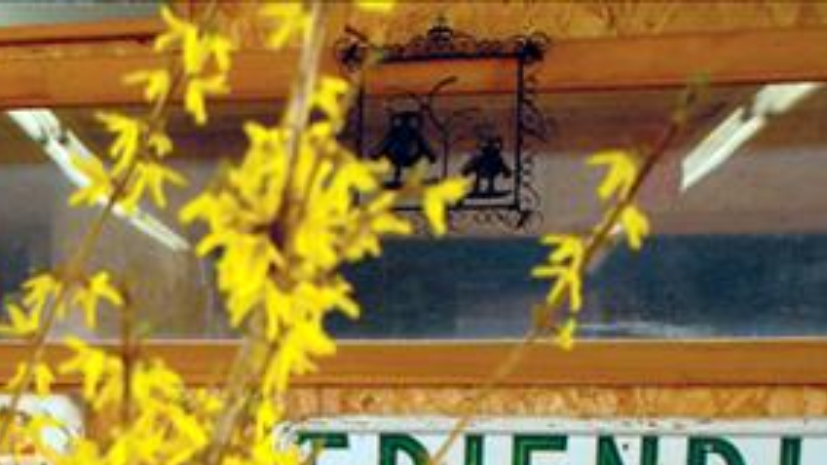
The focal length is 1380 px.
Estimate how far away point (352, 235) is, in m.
0.812
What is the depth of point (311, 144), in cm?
80.7
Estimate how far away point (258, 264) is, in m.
0.805
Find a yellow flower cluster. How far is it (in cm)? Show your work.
Pixel: (588, 247)
Edge pixels: (550, 320), (635, 159)
Apparent size = √((635 - 550)² + (320 - 159)²) = 182 px
Real size ≈ 11.0 cm
Depth = focal length · real size / apparent size = 1380 · 11.0 / 182 = 83.4 cm
